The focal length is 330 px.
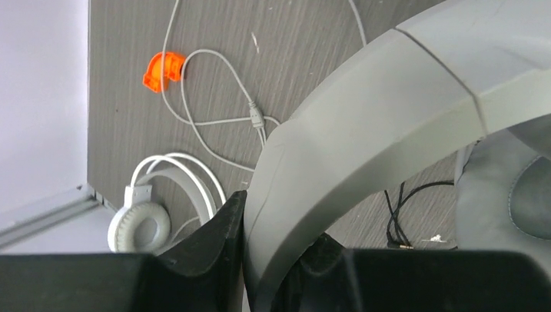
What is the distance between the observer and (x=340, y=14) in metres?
0.331

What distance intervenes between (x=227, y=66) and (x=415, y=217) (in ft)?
0.933

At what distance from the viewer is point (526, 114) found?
0.064m

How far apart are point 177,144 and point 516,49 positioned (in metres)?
0.495

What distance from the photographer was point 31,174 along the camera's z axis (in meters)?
0.622

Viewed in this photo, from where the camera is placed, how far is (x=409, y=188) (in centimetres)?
34.6

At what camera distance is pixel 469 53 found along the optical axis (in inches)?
2.72

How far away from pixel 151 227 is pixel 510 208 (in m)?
0.528

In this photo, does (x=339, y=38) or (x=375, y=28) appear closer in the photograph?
(x=375, y=28)

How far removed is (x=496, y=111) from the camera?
0.209 ft

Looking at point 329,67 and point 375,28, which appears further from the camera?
point 329,67

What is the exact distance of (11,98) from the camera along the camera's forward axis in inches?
20.75

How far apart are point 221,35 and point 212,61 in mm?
37

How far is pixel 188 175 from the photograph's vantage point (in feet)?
1.647

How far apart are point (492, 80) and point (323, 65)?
303 millimetres

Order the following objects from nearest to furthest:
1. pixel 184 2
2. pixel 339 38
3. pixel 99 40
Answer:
pixel 339 38 → pixel 184 2 → pixel 99 40

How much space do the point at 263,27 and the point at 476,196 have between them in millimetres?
293

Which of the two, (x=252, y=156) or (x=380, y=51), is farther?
(x=252, y=156)

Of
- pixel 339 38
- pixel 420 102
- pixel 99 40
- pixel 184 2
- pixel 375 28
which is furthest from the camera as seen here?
pixel 99 40

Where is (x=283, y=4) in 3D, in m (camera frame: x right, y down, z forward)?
(0.008, -0.164, 0.359)

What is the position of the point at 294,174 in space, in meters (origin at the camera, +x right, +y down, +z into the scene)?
(0.005, 0.005, 0.084)

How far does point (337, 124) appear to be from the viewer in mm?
80

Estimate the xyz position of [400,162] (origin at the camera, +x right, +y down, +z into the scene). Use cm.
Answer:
(2.6, 0.1, 6.9)
